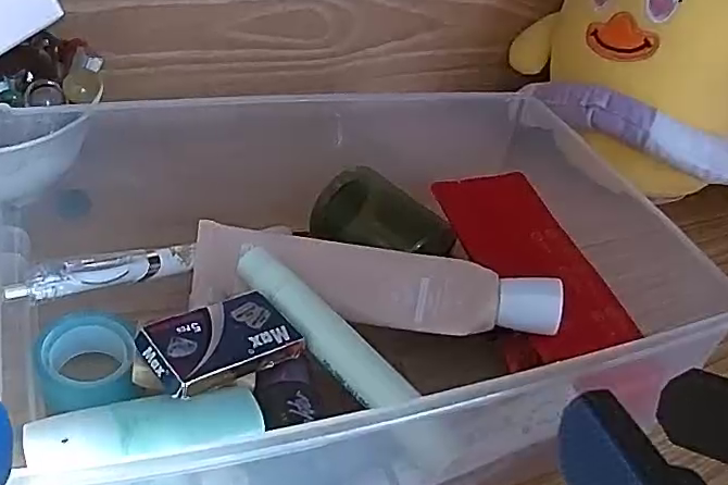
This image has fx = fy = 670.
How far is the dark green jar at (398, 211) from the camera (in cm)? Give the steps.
Real size ≈ 5.4 cm
Opposite edges: (316, 199), (443, 219)
Size in pixels = √((443 - 316)² + (219 - 199)²) = 129 px
Distance = focal length × real size / size in pixels = 670 × 5.4 / 129 = 28.0 cm
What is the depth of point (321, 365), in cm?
23.7
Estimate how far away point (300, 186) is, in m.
0.30
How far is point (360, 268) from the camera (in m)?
0.25
